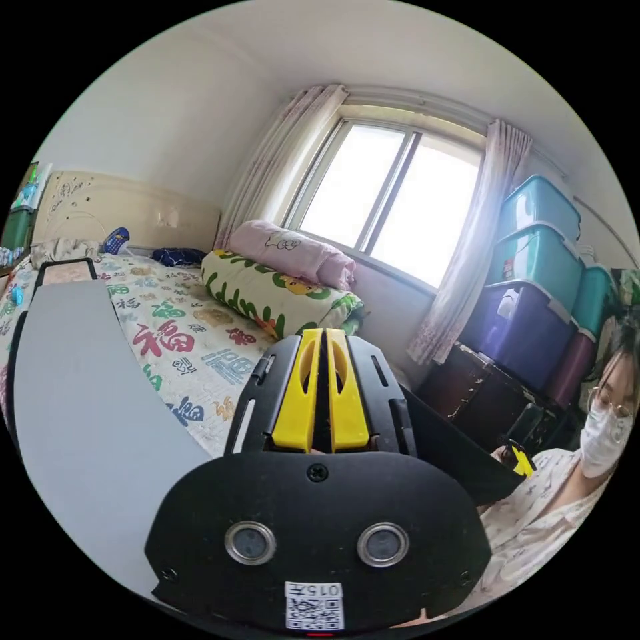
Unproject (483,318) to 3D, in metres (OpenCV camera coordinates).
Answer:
(1.092, -0.053, 0.983)

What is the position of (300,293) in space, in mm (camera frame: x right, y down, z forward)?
(-127, -194, 1081)

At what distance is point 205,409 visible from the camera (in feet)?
1.593

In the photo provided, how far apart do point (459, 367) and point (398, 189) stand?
1926 mm

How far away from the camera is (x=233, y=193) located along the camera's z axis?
201.8 centimetres

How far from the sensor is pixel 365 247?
1.948m

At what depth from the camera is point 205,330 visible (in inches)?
34.86

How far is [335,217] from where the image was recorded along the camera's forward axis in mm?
2047

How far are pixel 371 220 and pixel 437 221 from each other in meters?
0.731

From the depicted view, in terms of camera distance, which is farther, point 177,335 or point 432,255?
point 432,255

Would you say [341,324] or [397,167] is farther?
[397,167]

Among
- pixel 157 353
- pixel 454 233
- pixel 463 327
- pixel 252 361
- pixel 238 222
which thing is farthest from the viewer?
pixel 238 222

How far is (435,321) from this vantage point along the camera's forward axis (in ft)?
4.279

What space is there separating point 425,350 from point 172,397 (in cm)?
155.4

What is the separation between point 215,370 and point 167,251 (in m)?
1.856

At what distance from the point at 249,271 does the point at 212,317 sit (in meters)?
0.398

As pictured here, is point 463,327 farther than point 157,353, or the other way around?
point 463,327

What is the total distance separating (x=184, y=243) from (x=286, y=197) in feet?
4.948

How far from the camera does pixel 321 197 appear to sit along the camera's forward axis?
2.093 metres

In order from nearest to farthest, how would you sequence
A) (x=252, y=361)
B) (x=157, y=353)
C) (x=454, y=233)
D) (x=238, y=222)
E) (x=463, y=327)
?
(x=157, y=353) → (x=252, y=361) → (x=463, y=327) → (x=454, y=233) → (x=238, y=222)

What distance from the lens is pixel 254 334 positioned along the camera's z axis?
1100 mm

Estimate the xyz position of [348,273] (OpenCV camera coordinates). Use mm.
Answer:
(170, -343, 1176)

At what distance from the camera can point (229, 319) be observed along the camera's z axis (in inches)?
44.36
